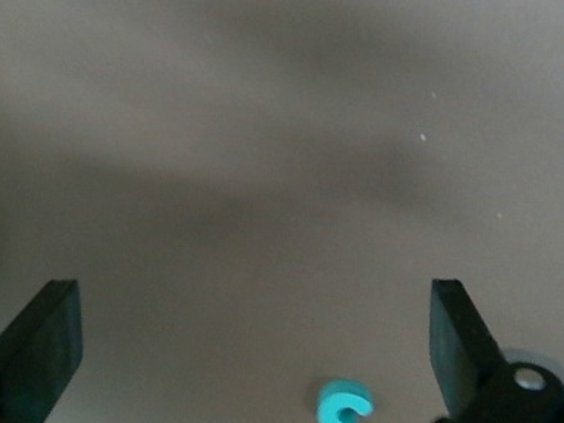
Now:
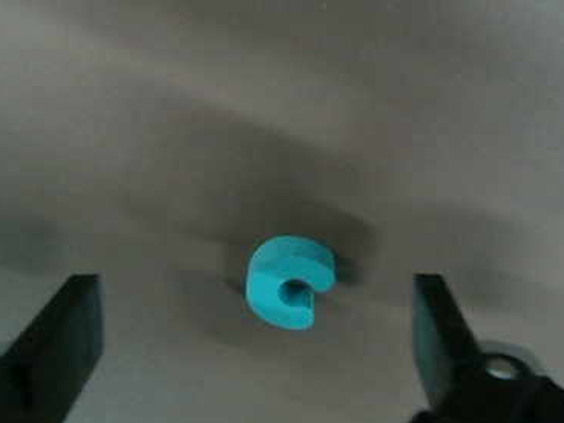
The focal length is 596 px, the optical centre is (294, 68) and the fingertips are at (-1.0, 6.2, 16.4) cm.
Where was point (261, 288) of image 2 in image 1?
[327, 411]
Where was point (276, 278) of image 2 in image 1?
[336, 406]
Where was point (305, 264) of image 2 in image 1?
[355, 399]
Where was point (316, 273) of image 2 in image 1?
[361, 404]
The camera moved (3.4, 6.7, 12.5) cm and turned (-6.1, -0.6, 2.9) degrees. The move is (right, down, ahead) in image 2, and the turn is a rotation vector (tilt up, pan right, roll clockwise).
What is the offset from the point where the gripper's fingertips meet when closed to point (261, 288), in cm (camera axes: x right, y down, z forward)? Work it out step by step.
In image 1: (327, 411)
Lens distortion: small
Without the rotation = (327, 411) rotated by (6.1, 0.6, -2.9) degrees = (346, 329)
Disparity in x = 346 - 261 = 85 px
Pixels from centre = 346 - 294 = 52 px
Depth = (focal length * move right - pixels from centre * move ahead) / disparity = (596 * 3.4 - 52 * 12.5) / 85 = (2026.4 - 650) / 85 = 1376.4 / 85 = 16.2 cm
Right of the camera = (x - centre x) * depth / focal length = (261 - 294) * 16.2 / 596 = -0.9 cm
Down from the camera = (y - centre y) * depth / focal length = (288 - 68) * 16.2 / 596 = 6.0 cm
Offset = (right, down, depth) - fingertips = (-0.9, 6.0, 16.2) - (-1.0, 6.2, 16.4) = (0.1, -0.2, -0.2) cm
If I closed now, would that point be between the fingertips? yes
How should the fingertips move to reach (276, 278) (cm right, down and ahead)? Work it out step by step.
In image 1: (336, 406)
Lens distortion: small
Without the rotation = (336, 406) rotated by (6.1, 0.6, -2.9) degrees = (355, 324)
Disparity in x = 355 - 276 = 79 px
Pixels from centre = 355 - 294 = 61 px
Depth = (focal length * move right - pixels from centre * move ahead) / disparity = (596 * 3.4 - 61 * 12.5) / 79 = (2026.4 - 762.5) / 79 = 1263.9 / 79 = 16.0 cm
Right of the camera = (x - centre x) * depth / focal length = (276 - 294) * 16.0 / 596 = -0.5 cm
Down from the camera = (y - centre y) * depth / focal length = (278 - 68) * 16.0 / 596 = 5.6 cm
Offset = (right, down, depth) - fingertips = (-0.5, 5.6, 16.0) - (-1.0, 6.2, 16.4) = (0.5, -0.6, -0.4) cm
If I closed now, would that point be between the fingertips? yes
